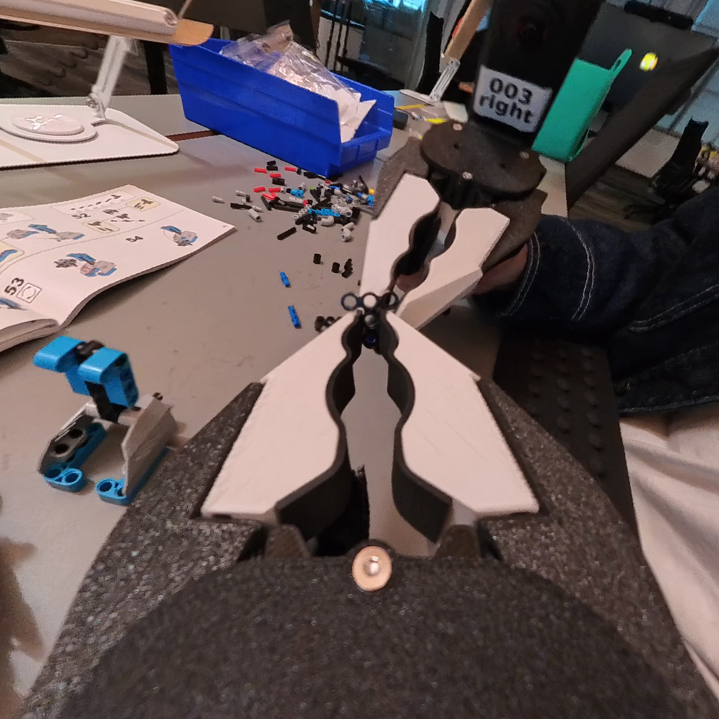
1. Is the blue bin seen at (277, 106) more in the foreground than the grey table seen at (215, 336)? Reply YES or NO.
NO
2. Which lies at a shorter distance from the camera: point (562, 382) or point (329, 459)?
point (329, 459)
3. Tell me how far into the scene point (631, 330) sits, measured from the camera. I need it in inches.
11
